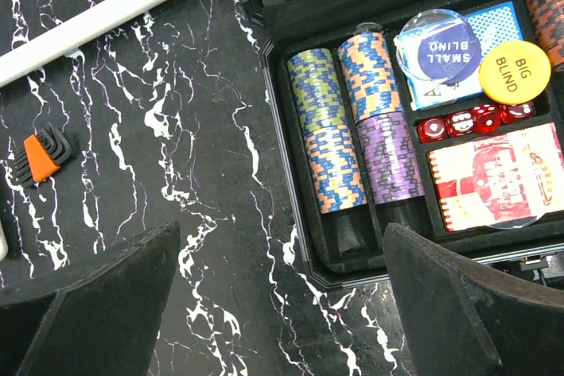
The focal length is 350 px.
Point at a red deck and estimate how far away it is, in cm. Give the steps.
Position in the image: (503, 173)
Edge pixels: (492, 137), (512, 221)
Size in the image = √((512 - 492)² + (221 - 137)²) = 86 px
Real size ≈ 6.5 cm
Distance from the camera = focal length × real size / size in the image = 350 × 6.5 / 86 = 26.5 cm
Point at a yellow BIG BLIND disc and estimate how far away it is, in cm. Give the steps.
Position in the image: (515, 71)
Edge pixels: (490, 97), (540, 47)
Size in the image = √((540 - 490)² + (97 - 47)²) = 71 px
Real size ≈ 5.1 cm
Distance from the camera = focal length × real size / size in the image = 350 × 5.1 / 71 = 25.1 cm
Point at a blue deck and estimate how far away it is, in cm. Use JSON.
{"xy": [503, 25], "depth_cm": 26.7}
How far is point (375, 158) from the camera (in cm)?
27.0
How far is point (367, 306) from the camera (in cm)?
30.6
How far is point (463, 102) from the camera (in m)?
0.279
